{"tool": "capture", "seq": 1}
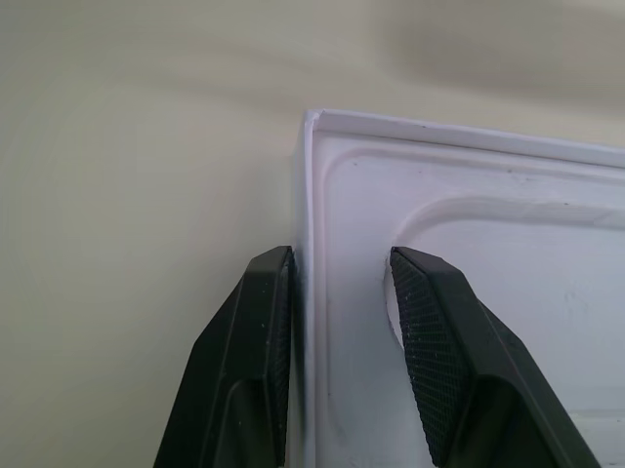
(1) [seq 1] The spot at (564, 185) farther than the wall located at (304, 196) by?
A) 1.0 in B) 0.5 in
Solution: A
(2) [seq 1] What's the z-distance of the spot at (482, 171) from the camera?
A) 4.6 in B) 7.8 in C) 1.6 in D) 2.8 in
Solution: A
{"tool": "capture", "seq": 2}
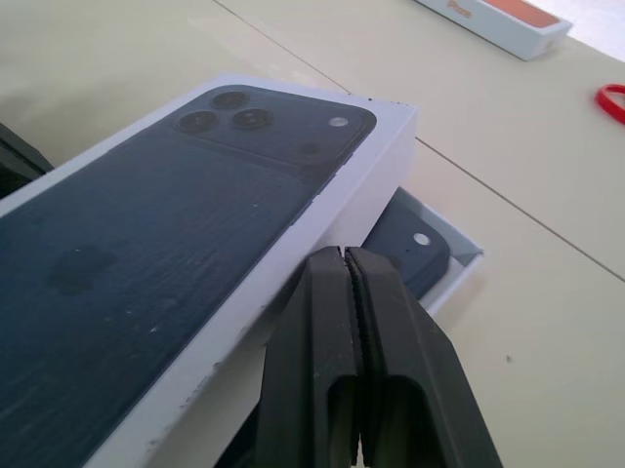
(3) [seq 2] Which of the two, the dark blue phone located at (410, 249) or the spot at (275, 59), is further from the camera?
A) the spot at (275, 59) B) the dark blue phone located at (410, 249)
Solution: A
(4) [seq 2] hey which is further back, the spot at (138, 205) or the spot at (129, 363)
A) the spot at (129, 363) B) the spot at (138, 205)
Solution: B
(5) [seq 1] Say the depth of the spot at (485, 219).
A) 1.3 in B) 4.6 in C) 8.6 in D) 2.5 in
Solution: B
